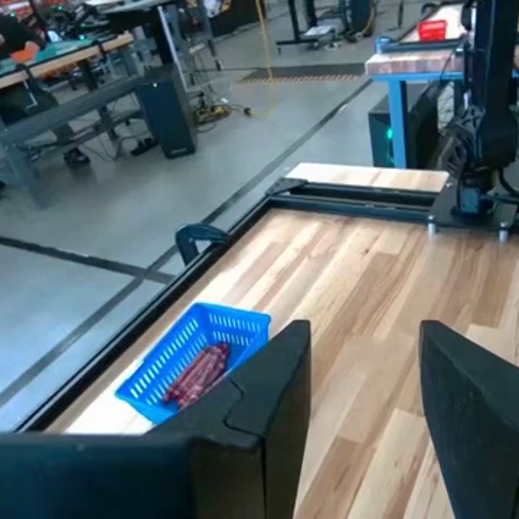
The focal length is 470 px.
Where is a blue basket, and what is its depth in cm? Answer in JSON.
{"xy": [211, 325], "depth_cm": 58.5}
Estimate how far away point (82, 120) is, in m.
3.98
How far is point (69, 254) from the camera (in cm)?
267.6
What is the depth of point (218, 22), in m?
6.35
